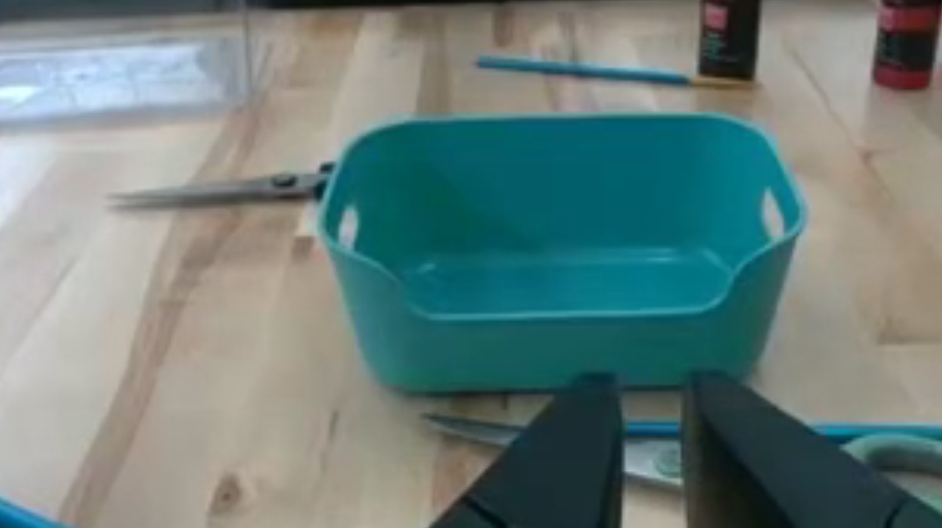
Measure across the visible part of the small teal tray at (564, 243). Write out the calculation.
Actual size ≈ 13.6 cm
Opposite edges: (334, 258), (791, 245)
Size in pixels = sqrt((791 - 334)^2 + (258 - 245)^2) = 457 px
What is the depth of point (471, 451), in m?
0.313
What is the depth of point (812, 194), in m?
0.456
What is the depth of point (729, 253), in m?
0.387
